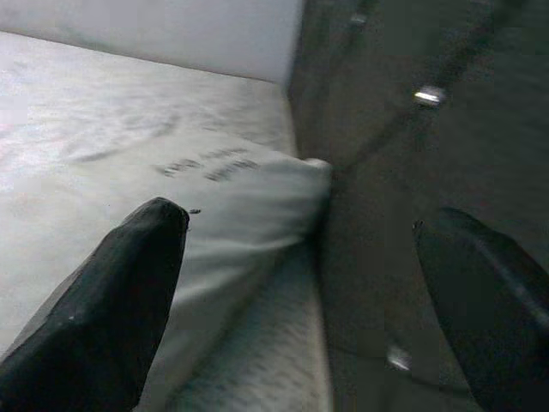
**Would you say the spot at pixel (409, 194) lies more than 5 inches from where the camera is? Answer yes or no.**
yes

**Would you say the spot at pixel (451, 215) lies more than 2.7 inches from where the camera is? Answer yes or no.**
yes

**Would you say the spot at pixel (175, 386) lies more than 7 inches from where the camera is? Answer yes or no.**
yes

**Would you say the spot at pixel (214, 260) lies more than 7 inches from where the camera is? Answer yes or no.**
yes

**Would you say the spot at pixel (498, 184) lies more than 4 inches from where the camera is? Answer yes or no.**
yes

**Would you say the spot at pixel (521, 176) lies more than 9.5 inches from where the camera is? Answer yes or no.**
no

